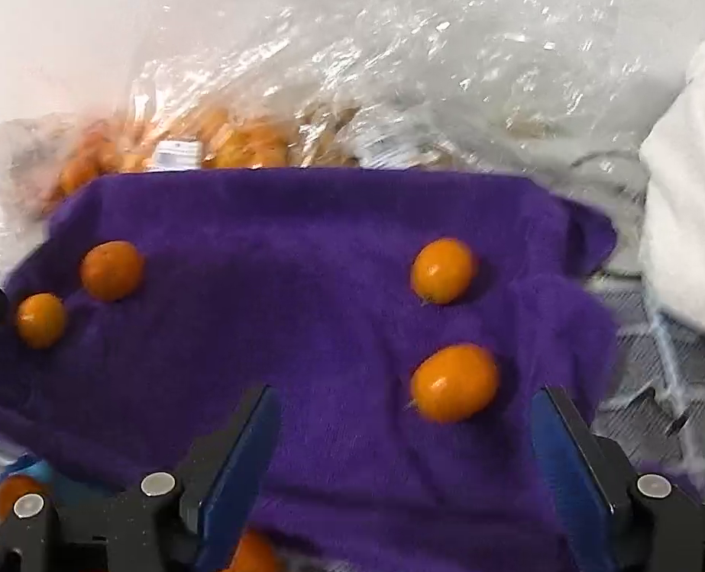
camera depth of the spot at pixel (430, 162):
29.2 cm
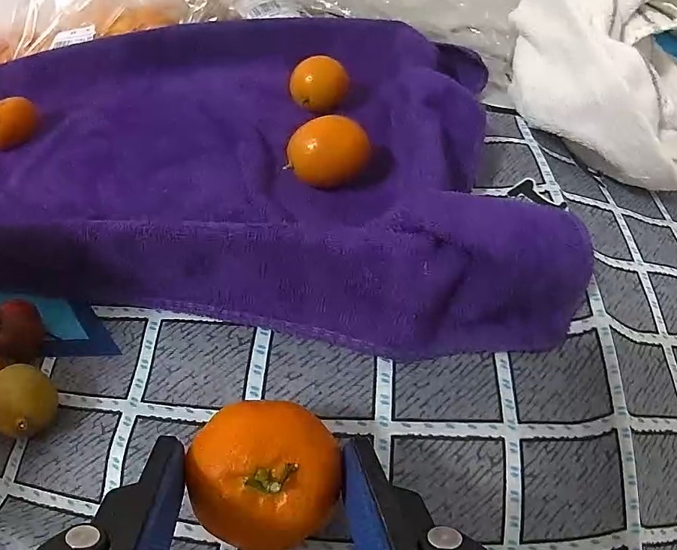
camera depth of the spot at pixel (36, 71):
27.9 cm
